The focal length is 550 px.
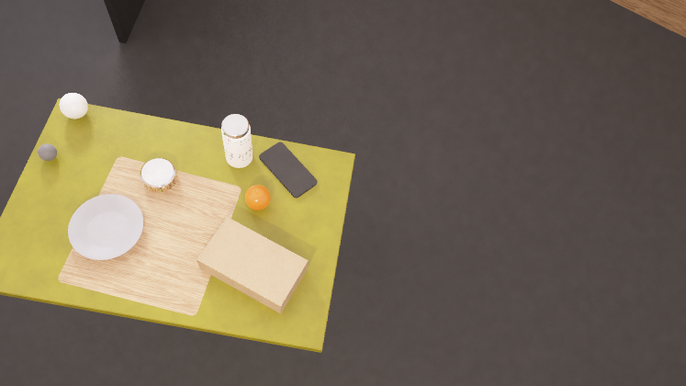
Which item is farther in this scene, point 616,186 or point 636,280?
point 616,186

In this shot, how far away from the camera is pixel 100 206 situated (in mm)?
1336

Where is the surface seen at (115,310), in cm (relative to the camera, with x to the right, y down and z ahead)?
(-51.3, 26.4, 123.7)

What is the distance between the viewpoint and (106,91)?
2.393m

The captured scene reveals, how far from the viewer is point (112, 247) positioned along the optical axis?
1.297 metres

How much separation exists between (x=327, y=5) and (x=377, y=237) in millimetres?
1253

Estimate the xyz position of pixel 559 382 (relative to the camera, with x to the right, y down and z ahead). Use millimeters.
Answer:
(793, 694, 2014)

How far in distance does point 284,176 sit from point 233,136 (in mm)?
187

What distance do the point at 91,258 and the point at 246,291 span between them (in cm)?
36.5

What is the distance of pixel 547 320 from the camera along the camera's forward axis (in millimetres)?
2120

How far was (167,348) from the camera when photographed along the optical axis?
6.325 feet

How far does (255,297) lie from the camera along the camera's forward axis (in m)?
1.260

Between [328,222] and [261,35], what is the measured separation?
1524mm

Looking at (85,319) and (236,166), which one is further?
(85,319)

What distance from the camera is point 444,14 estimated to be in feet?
9.224

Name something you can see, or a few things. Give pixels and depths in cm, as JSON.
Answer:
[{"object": "can", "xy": [158, 175], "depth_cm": 136.4}, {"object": "box", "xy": [253, 264], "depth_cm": 125.5}, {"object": "jar", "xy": [237, 141], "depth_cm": 131.8}, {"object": "ball", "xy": [47, 152], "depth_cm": 135.7}]

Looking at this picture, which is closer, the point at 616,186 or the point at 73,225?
the point at 73,225

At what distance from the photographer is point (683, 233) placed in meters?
2.360
